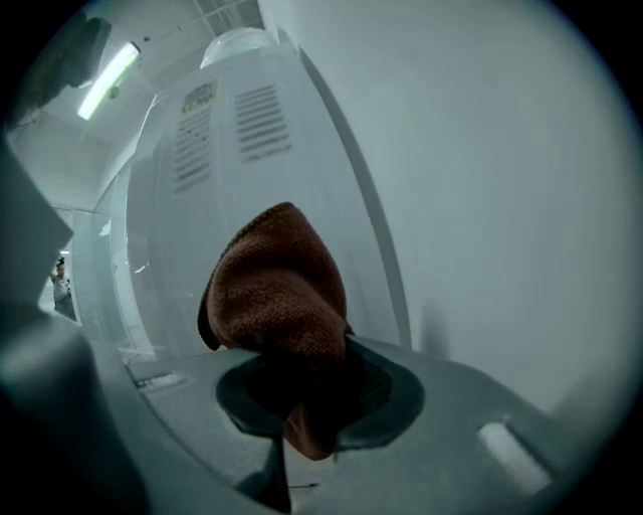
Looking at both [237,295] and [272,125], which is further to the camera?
[272,125]

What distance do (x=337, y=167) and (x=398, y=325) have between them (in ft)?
0.475

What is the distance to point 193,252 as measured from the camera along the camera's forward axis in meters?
0.109

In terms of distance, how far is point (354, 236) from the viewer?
116 mm

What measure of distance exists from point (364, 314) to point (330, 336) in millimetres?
43

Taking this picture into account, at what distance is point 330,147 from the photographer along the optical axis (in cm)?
11.5

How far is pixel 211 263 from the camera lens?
0.363 feet

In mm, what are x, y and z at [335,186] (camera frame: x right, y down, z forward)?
(9, -57, 115)

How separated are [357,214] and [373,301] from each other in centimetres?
7.0

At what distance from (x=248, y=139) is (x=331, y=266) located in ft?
0.450

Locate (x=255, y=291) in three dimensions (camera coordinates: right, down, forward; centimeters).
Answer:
(-3.6, 1.8, 7.5)

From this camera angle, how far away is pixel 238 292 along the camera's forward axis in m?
0.073

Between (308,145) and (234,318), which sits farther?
(308,145)

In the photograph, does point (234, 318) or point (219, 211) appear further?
point (219, 211)

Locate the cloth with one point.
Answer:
(276, 292)

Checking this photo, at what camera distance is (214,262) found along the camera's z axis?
0.363 ft

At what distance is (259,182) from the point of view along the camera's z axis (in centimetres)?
11.2

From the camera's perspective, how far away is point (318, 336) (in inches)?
3.24
